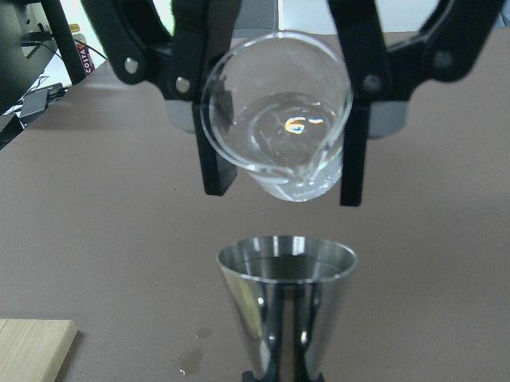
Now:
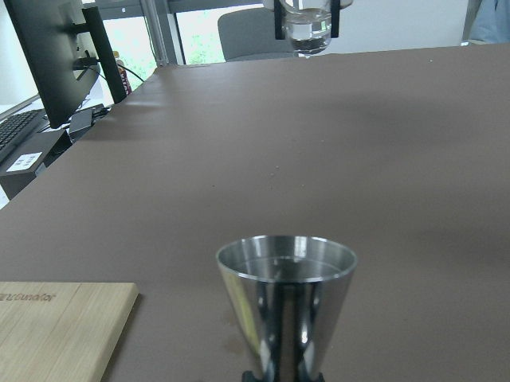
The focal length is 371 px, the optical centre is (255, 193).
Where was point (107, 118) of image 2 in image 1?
[62, 102]
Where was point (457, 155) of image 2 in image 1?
[446, 157]
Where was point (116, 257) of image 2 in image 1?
[56, 280]
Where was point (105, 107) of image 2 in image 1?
[63, 87]
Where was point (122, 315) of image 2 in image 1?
[54, 363]
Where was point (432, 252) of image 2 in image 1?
[419, 278]
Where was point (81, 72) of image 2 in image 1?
[32, 48]
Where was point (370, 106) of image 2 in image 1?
hidden
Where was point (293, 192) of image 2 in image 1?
[266, 200]
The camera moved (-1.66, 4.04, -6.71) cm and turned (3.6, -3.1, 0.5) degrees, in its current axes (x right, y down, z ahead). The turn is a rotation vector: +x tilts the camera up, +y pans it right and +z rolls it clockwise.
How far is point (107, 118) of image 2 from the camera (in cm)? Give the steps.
Same point in image 1: (62, 102)
Lens distortion: small
Without the rotation = (62, 102) rotated by (-3.6, 3.1, -0.5) degrees = (88, 130)
Disparity in x = 88 - 107 = -19 px
Pixels from centre = 88 - 255 = -167 px
Depth = (focal length * move right - pixels from centre * move ahead) / disparity = (371 * (-1.66) - (-167) * (-6.71)) / (-19) = (-615.86 - 1120.57) / (-19) = -1736.43 / (-19) = 91.4 cm
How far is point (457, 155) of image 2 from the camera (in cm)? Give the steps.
Same point in image 1: (446, 157)
Lens distortion: small
Without the rotation = (446, 157) rotated by (-3.6, 3.1, -0.5) degrees = (471, 178)
Disparity in y = 178 - 155 = 23 px
Pixels from centre = 178 - 193 = -15 px
Depth = (focal length * move down - pixels from centre * move ahead) / disparity = (371 * 4.04 - (-15) * (-6.71)) / 23 = (1498.84 - 100.65) / 23 = 1398.19 / 23 = 60.8 cm
